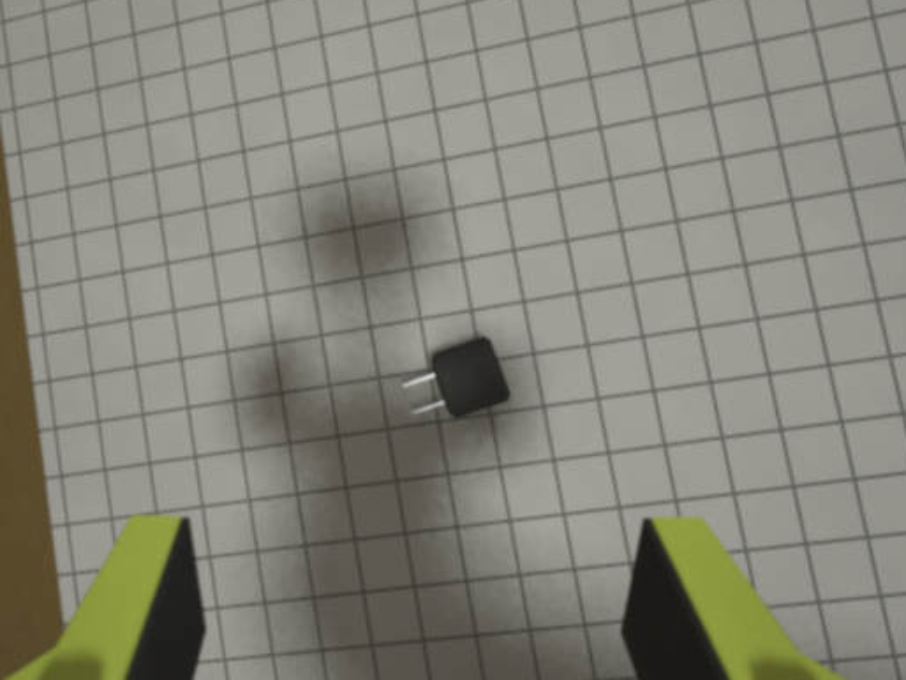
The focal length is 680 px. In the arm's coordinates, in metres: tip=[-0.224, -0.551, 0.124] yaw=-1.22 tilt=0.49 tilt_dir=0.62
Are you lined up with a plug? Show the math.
Plug: at (466, 377)
Where the gripper would land: (454, 388)
Offset right in the image ≈ 0.005 m
Offset up in the image ≈ 0.005 m
Image right, in the arm's axes = (cos(yaw), sin(yaw)) = (cos(-1.22), sin(-1.22)) = (0.344, -0.939)
Image up, in the arm's axes = (-sin(yaw), cos(yaw)) = (0.939, 0.344)
Move = offset right × image right + offset up × image up = 0.005 × (0.344, -0.939) + 0.005 × (0.939, 0.344) = (0.006, -0.003) m
New position = tip + move = (-0.224, -0.551) + (0.006, -0.003) = (-0.218, -0.554) m
Distance to move = √(0.006² + (-0.003)²) = 0.007 m
Lined up (within 0.02 m)? 0.007 < 0.02, so yes
